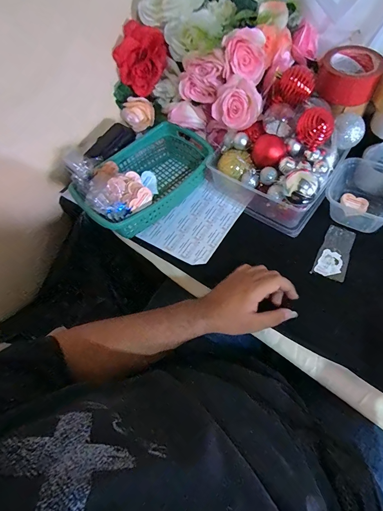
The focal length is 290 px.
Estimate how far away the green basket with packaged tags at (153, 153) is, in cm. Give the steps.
Endpoints: (91, 218), (205, 140)
True size ~ 26.0 cm
Size in pixels = sqrt((205 - 91)**2 + (218 - 140)**2) = 138 px
Distance from the camera = focal length * true size / size in pixels = 290 * 26.0 / 138 = 54.6 cm
